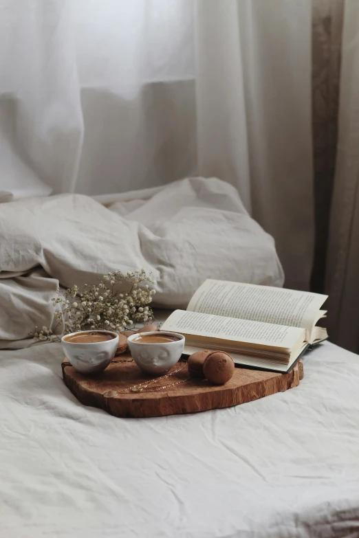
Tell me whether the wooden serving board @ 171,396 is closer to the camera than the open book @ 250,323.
Yes
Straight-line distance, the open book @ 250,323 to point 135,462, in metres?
0.347
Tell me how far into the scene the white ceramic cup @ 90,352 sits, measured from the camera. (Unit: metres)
1.141
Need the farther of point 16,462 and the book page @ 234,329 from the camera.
book page @ 234,329
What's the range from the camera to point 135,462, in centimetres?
99.5
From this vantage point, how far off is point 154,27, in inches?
70.4
